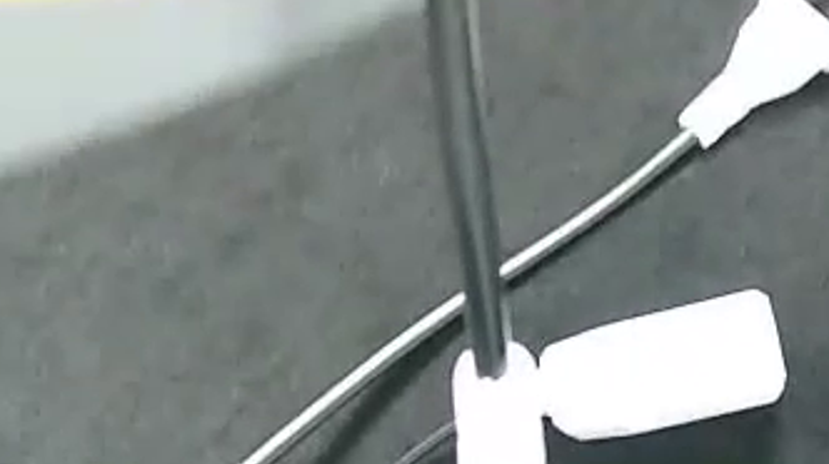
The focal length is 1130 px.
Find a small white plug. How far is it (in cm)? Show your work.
Pixel: (787, 43)
Edges: (740, 31), (813, 79)
Size in pixels = sqrt((813 - 740)^2 + (79 - 31)^2) = 87 px
Real size: about 2.0 cm
Distance from the camera = focal length * real size / size in pixels = 1130 * 2.0 / 87 = 26.0 cm
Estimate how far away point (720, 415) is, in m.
0.26
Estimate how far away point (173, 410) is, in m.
0.26
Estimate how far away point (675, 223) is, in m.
0.27
